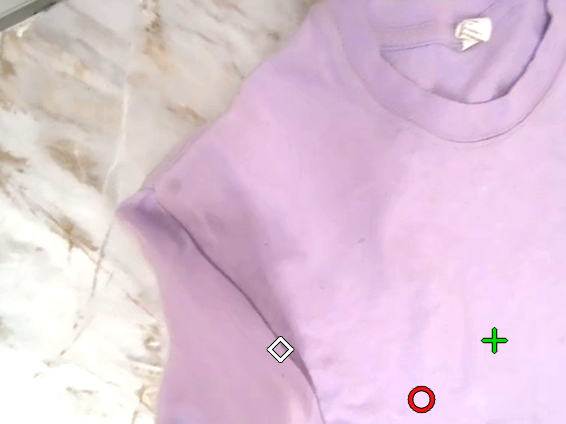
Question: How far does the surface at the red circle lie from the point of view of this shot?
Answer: roughly 23.0 centimetres

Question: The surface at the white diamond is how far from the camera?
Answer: roughly 20.9 centimetres

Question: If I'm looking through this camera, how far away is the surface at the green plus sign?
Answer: roughly 25.2 centimetres

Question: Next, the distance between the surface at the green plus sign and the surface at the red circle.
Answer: roughly 6.2 centimetres

